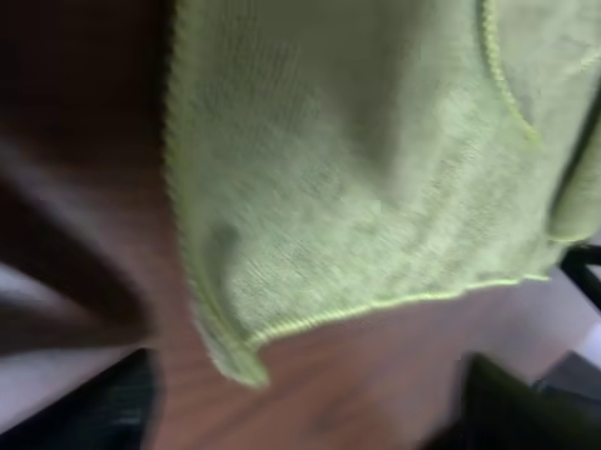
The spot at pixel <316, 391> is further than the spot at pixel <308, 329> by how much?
The gap is 2.8 centimetres.
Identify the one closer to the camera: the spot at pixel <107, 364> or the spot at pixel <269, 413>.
The spot at pixel <107, 364>.
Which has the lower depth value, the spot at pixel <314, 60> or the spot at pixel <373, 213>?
The spot at pixel <314, 60> is nearer the lens.
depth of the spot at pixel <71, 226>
Depth: 7.7 centimetres.
